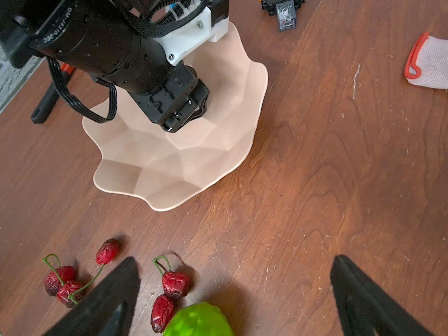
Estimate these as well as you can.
What is the depth gap between the gripper fingertips and the small black relay, along the approach direction only? (in millimeters) No need to be exact. Format: JSON
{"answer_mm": 341}

How much lateral travel brings the tool tip in line with the small black relay? (in millimeters) No need to be exact. Format: JSON Positive means left.
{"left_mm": -80}

Need the vertical delta between the gripper's pointing axis and the small black relay in gripper coordinates. (in millimeters) No need to be exact. Format: JSON Positive means up.
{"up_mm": 120}

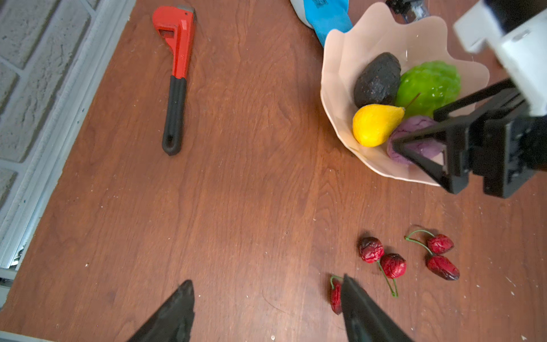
What is the depth gap between the gripper fingertips and the yellow pear, along the approach direction only? (in millimeters) No need to be exact. Format: JSON
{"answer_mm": 194}

How much lateral travel brings the tool tip in line with the purple lumpy fruit? (in millimeters) No need to be exact. Format: JSON Count left as positive.
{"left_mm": -192}

Need the vertical delta between the gripper's pointing axis and the yellow pear in gripper coordinates. (in millimeters) No need to be exact. Format: JSON Positive means up.
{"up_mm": 38}

